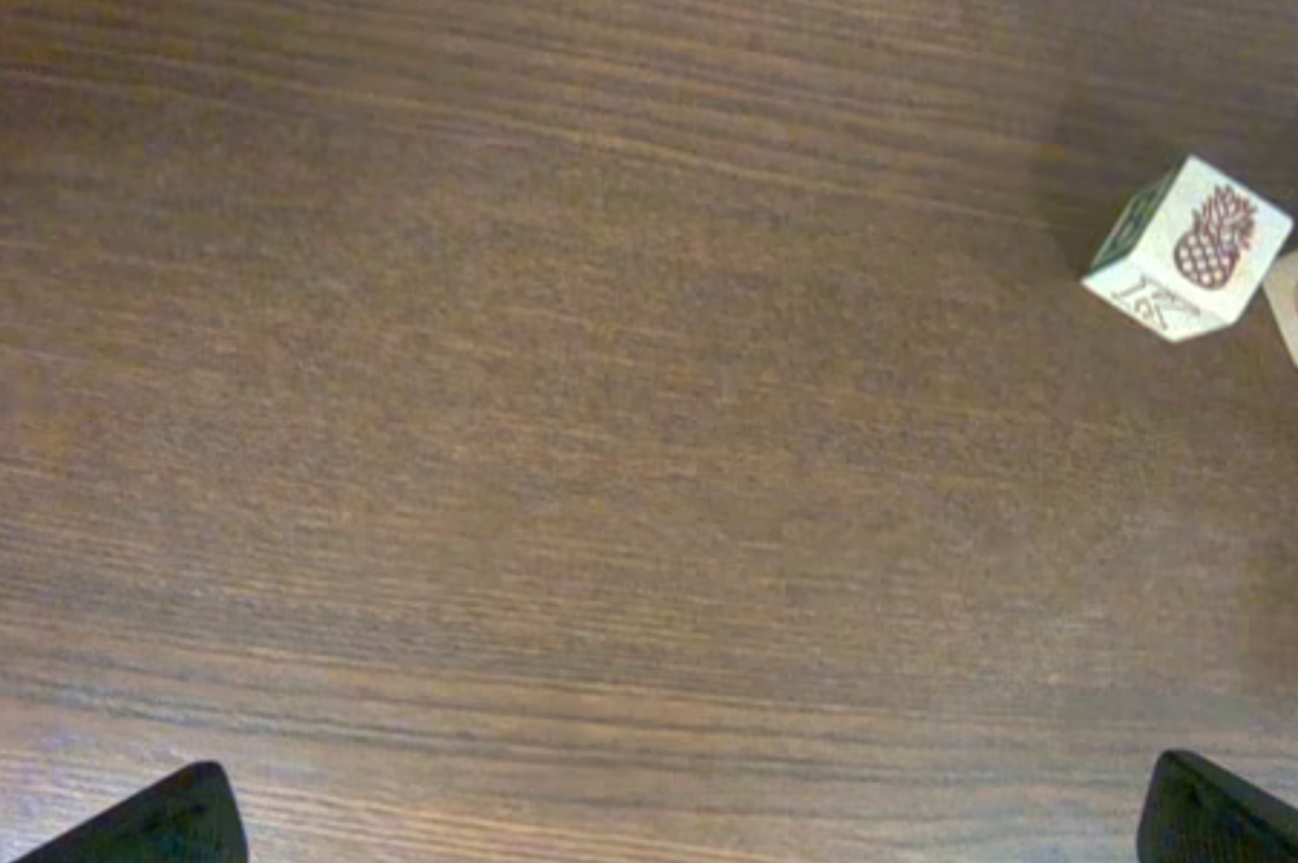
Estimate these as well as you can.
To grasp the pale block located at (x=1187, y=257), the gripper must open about 3.6 cm.
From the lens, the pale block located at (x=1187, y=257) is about 22.3 cm away.
